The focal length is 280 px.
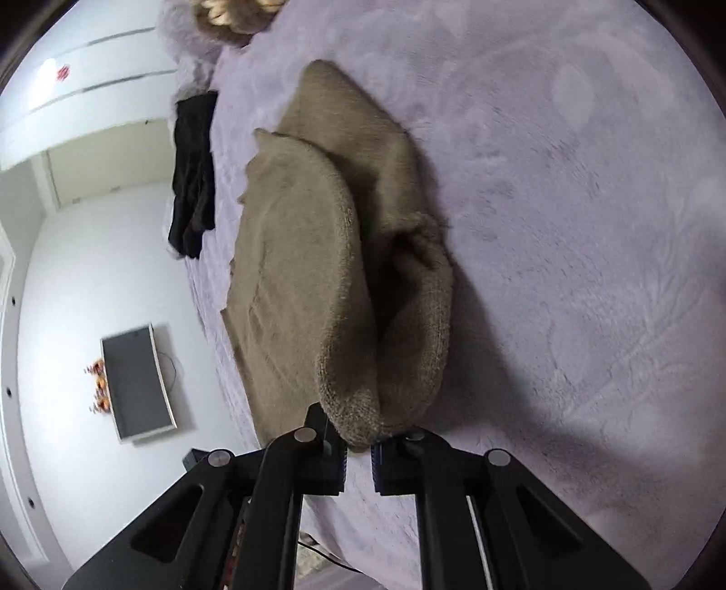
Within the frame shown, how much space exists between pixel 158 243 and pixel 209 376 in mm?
1244

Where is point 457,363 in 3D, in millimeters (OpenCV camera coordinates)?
(42, 22, 112)

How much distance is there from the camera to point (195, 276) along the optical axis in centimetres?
85.3

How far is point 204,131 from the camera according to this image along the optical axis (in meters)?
0.47

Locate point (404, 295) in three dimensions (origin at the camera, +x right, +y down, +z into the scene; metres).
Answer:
(0.019, -0.007, 0.114)

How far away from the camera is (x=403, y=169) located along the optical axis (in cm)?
10.9

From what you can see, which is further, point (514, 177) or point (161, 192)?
point (161, 192)

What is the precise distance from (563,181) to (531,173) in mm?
12

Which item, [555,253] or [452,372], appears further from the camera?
[452,372]

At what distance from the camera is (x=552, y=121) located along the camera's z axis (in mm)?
57

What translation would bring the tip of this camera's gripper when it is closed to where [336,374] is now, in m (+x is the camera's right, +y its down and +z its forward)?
(-0.008, -0.015, -0.035)

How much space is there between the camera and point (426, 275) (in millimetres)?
105

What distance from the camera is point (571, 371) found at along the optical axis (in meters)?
0.07

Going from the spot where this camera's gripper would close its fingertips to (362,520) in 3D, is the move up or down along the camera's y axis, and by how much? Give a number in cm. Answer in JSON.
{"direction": "down", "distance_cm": 18.8}

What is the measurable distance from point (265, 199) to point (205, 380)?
164.7 centimetres

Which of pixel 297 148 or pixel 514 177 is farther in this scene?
pixel 297 148

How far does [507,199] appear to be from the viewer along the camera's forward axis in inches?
3.14

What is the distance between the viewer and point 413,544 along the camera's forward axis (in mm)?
178

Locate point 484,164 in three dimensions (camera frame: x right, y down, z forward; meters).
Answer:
(0.046, -0.053, 0.083)

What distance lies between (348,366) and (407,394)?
0.076 ft

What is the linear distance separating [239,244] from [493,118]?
0.31 m

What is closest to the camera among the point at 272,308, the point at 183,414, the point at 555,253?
the point at 555,253

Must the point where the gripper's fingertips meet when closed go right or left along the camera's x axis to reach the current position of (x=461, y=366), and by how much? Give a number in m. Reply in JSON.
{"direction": "right", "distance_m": 0.043}

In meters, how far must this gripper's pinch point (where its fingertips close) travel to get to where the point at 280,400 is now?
0.20

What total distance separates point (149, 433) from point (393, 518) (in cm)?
160.9

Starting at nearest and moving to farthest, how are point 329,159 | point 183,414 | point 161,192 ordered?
point 329,159 → point 183,414 → point 161,192

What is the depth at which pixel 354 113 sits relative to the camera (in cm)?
11.9
